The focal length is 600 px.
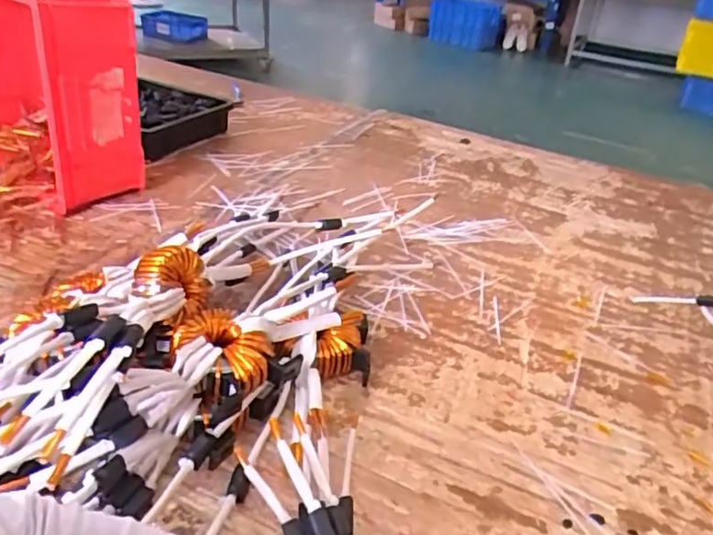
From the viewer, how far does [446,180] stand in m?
1.135

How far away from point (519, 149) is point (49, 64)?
0.930 meters

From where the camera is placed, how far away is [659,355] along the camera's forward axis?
734mm

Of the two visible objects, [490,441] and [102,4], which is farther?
[102,4]

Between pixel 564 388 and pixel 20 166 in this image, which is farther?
pixel 20 166

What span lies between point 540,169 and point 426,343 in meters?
0.647

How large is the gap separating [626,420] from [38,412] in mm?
558

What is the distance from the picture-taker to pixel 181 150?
112.7 centimetres

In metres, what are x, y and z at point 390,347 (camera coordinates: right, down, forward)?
(0.041, 0.094, 0.706)

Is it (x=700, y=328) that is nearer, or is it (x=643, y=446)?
(x=643, y=446)

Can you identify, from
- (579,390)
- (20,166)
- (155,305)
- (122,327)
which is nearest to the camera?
(122,327)

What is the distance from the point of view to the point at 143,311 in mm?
523

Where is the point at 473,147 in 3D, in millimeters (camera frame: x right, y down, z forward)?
(252, -257, 1275)

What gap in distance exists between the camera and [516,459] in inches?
22.79

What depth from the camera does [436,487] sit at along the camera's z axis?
1.781 feet

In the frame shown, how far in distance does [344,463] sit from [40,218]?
1.917ft

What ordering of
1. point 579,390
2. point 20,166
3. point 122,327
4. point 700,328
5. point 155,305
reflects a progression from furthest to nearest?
point 20,166 > point 700,328 > point 579,390 > point 155,305 > point 122,327

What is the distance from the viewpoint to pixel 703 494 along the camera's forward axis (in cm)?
55.9

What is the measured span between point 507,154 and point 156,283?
92.9 centimetres

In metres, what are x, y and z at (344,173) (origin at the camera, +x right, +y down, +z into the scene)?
(-0.022, -0.177, 1.123)

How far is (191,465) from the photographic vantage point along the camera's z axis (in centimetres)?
49.8

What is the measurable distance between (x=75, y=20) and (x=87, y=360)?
0.609 m

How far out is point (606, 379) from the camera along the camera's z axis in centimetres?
68.4
